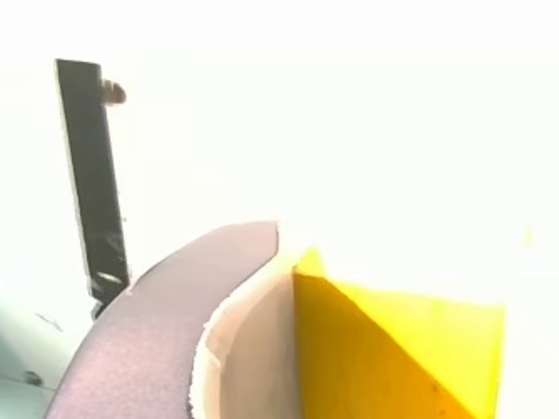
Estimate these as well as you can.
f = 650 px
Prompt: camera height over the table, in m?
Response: ~0.189 m

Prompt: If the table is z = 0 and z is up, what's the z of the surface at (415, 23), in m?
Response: ~0.000 m

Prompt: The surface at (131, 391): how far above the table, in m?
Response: ~0.136 m

